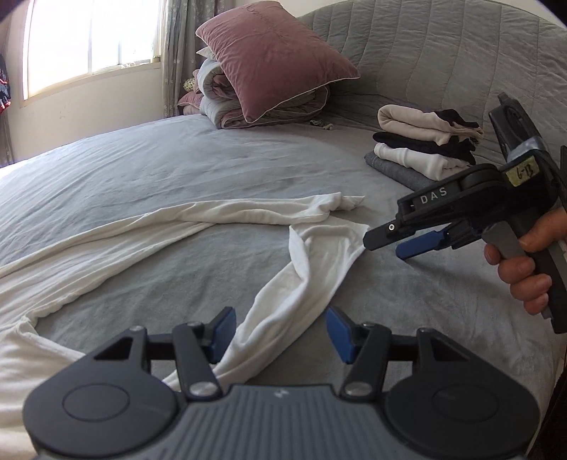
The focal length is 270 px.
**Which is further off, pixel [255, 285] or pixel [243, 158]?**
pixel [243, 158]

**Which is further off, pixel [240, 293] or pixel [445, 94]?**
pixel [445, 94]

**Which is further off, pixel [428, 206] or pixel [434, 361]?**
pixel [428, 206]

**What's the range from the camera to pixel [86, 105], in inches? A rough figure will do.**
63 in

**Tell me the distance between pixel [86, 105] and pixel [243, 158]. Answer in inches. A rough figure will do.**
87 in

